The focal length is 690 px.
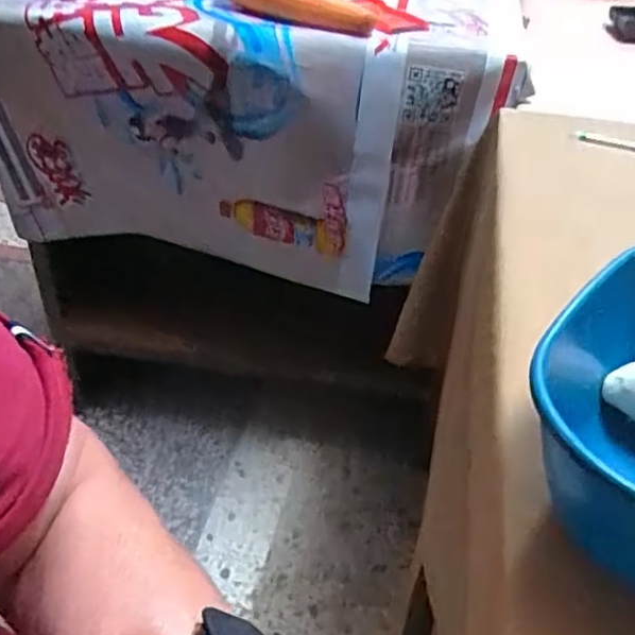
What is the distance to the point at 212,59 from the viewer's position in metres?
0.85

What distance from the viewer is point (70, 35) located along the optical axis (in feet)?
2.85

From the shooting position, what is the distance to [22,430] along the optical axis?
246 millimetres

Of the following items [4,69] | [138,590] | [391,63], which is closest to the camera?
[138,590]

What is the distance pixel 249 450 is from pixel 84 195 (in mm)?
563

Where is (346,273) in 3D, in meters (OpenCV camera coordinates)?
(0.042, -0.064, 1.006)

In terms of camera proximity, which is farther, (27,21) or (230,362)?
(230,362)

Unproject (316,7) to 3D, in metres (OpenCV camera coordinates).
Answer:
(-0.001, -0.383, 0.866)

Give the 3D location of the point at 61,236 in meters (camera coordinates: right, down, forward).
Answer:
(-0.403, -0.128, 1.080)

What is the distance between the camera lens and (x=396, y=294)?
3.328 ft

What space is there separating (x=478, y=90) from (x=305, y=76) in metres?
0.20

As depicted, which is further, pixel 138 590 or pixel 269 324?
pixel 269 324

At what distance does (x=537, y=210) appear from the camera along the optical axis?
0.72 m

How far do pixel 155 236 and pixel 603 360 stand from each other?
0.81 m

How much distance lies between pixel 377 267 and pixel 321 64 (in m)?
0.29

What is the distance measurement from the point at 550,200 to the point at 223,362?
2.057 ft

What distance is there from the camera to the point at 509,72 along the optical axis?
793 mm

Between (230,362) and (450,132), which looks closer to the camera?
(450,132)

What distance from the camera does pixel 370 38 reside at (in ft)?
2.70

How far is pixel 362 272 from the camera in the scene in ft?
3.26

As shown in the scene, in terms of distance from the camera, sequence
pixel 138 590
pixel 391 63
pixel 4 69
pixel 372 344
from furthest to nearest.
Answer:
pixel 372 344
pixel 4 69
pixel 391 63
pixel 138 590

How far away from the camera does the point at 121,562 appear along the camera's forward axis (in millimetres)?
266

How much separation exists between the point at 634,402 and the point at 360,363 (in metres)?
0.72
